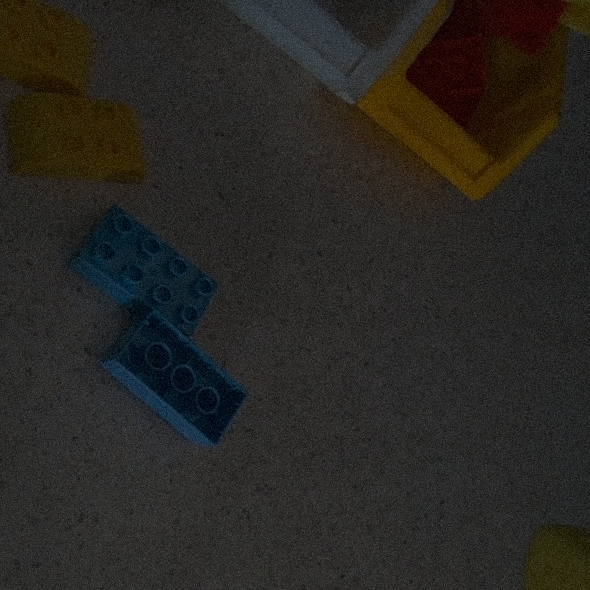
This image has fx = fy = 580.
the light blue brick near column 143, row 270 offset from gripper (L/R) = 43 mm to the left.
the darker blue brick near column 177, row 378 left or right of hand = Left.
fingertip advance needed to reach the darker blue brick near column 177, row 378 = 165 mm.
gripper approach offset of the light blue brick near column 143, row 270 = 176 mm.
